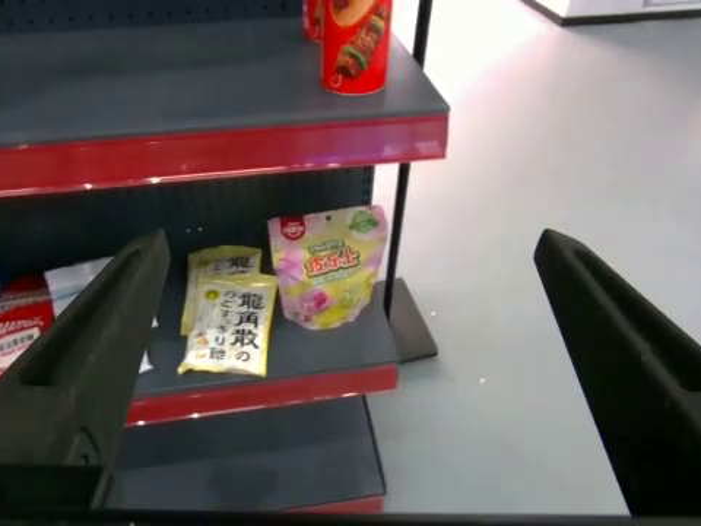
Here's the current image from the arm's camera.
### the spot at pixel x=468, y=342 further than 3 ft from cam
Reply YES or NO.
YES

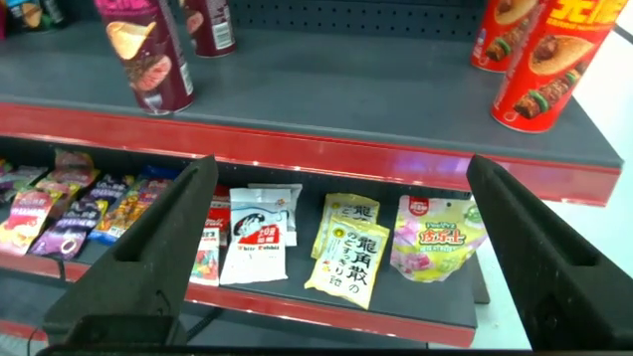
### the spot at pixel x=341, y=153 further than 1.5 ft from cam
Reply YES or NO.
NO

